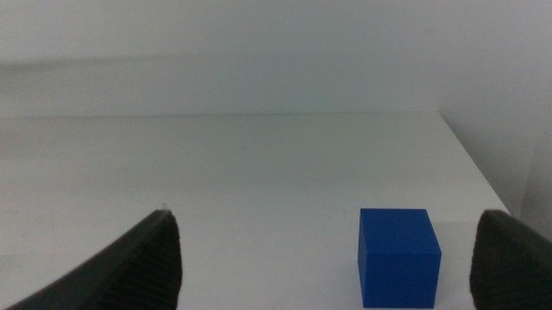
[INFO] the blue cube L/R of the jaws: Right.
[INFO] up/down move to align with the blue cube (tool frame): 4.5 inches down.
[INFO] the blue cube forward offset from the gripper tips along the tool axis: 6.4 inches.
